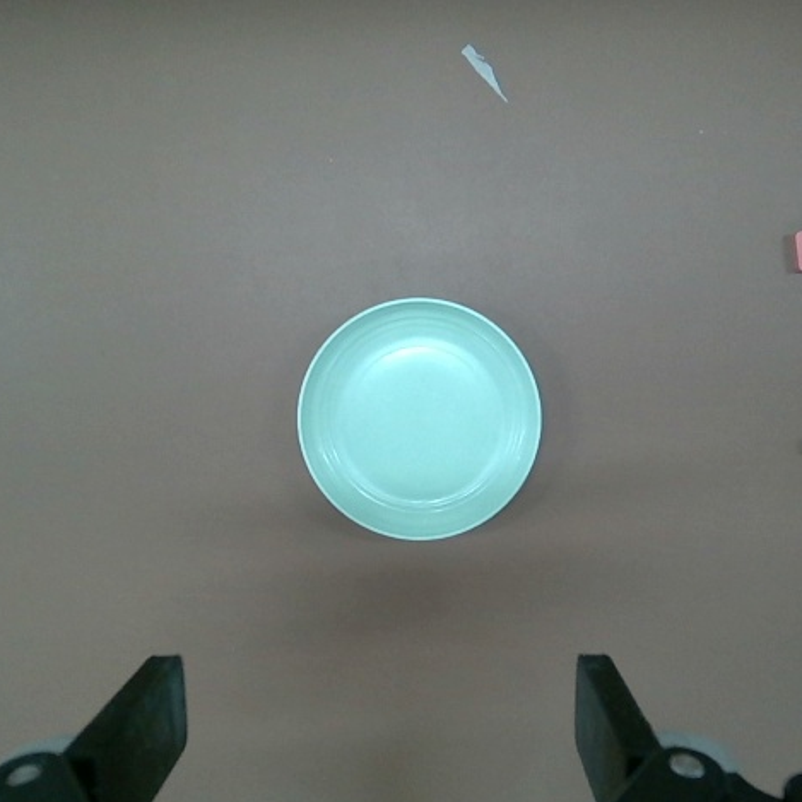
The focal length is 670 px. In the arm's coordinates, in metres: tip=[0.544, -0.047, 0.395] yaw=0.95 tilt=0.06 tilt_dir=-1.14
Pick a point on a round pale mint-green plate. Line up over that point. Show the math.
Round pale mint-green plate: at (421, 401)
Going straight down, the gripper lands at: (426, 426)
Offset right in the image ≈ -0.004 m
Offset up in the image ≈ 0.022 m
Image right, in the arm's axes = (cos(yaw), sin(yaw)) = (cos(0.95), sin(0.95)) = (0.582, 0.813)
Image up, in the arm's axes = (-sin(yaw), cos(yaw)) = (-0.813, 0.582)
Move = offset right × image right + offset up × image up = -0.004 × (0.582, 0.813) + 0.022 × (-0.813, 0.582) = (-0.020, 0.010) m
Goal = tip + move = (0.544, -0.047) + (-0.020, 0.010) = (0.524, -0.037) m
Distance to move = √((-0.020)² + 0.010²) = 0.022 m
Already lined up (within 0.02 m)? 0.022 ≥ 0.02, so no
